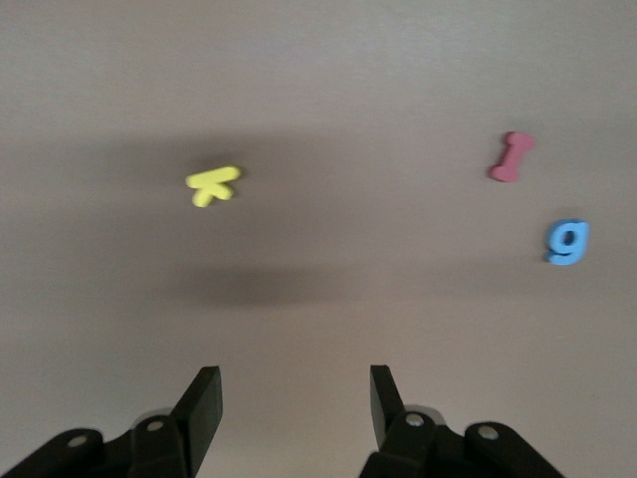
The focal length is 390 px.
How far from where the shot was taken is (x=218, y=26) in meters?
0.23

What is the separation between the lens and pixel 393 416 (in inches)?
4.58

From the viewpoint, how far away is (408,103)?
0.811ft

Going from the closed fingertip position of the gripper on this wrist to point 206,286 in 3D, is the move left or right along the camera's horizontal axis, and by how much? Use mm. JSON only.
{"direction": "left", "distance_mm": 76}

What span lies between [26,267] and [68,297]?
0.04 metres

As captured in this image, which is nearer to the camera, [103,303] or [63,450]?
[63,450]

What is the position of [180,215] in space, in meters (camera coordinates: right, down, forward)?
(-0.099, -0.018, 0.273)

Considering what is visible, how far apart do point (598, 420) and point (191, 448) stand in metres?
0.37

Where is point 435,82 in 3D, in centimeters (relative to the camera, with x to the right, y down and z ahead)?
(7.3, -10.1, 24.3)

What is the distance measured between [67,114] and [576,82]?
0.33 metres

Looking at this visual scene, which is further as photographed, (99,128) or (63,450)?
(99,128)

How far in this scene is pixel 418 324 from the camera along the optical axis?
0.30 metres

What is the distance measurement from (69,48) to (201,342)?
0.22 meters

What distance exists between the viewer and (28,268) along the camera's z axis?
0.29 metres

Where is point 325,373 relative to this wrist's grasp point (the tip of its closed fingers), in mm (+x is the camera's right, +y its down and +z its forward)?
(15, 51, 155)

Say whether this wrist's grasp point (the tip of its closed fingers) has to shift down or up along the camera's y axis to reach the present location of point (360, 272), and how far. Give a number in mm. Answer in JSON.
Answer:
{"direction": "up", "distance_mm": 36}

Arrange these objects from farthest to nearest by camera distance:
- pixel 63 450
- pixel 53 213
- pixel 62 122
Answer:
pixel 53 213
pixel 62 122
pixel 63 450

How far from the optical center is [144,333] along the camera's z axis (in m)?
0.30

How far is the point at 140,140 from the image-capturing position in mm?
255

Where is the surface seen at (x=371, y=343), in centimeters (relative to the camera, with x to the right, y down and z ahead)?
(4.1, 8.2, 30.9)

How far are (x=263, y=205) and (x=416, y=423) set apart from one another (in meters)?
0.19

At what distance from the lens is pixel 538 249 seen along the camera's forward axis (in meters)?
0.28

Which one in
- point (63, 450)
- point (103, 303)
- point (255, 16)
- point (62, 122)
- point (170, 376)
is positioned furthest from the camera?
point (170, 376)

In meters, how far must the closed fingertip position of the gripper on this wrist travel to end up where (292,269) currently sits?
0.13

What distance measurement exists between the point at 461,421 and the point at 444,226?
184 mm

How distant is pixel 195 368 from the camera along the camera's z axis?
0.32 meters

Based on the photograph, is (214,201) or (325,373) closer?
(214,201)
